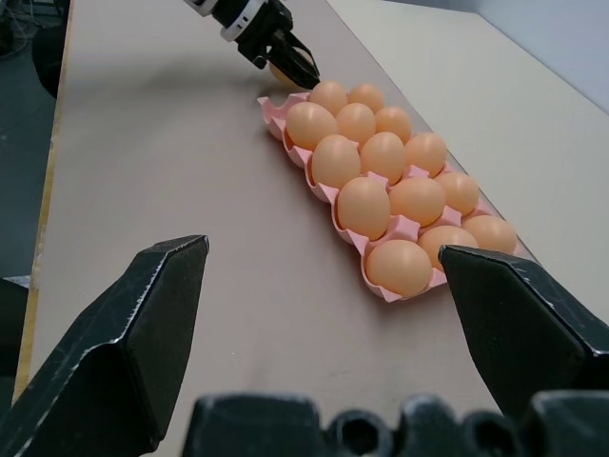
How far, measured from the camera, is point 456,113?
489mm

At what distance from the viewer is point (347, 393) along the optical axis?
0.701 feet

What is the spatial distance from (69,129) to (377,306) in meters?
0.285

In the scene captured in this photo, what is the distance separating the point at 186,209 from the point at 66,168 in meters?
0.097

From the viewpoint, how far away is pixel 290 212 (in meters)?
0.306

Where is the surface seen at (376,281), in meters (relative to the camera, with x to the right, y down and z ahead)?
(0.050, 0.036, 0.249)

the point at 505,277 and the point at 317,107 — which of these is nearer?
the point at 505,277

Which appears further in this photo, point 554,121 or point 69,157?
point 554,121

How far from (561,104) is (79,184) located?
685mm

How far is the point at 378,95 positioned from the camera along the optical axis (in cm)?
38.3

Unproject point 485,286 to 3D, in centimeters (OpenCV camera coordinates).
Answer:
(4.0, 1.3, 8.1)

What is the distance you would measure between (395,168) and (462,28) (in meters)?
0.639

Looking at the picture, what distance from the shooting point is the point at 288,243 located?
283 millimetres

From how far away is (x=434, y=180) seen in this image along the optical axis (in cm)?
31.8

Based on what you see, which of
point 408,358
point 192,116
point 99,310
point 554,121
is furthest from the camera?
point 554,121

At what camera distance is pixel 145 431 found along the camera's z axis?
6.6 cm

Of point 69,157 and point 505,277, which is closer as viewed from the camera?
point 505,277

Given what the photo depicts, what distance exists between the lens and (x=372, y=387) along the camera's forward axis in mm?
219

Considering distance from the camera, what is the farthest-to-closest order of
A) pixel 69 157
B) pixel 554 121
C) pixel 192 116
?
pixel 554 121
pixel 192 116
pixel 69 157

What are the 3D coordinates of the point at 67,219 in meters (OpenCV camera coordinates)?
(-0.158, -0.005, 0.253)

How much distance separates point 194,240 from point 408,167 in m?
0.268

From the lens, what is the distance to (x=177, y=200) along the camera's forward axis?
0.934ft

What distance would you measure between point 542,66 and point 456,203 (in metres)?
0.593
